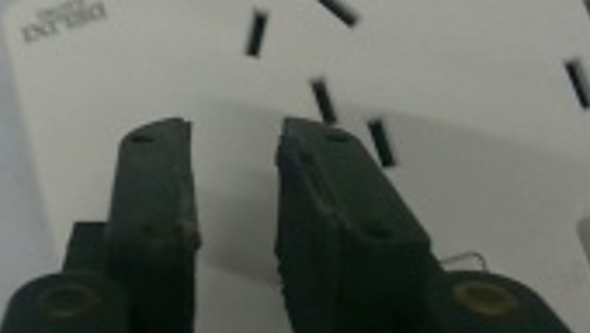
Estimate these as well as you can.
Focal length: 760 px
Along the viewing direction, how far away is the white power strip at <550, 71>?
12.3 cm
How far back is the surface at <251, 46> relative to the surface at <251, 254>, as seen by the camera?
2.5 cm
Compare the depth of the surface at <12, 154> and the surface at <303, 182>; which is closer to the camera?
the surface at <303, 182>
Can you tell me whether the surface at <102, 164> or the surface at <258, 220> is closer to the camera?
the surface at <258, 220>
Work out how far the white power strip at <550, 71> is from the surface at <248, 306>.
6.0 cm
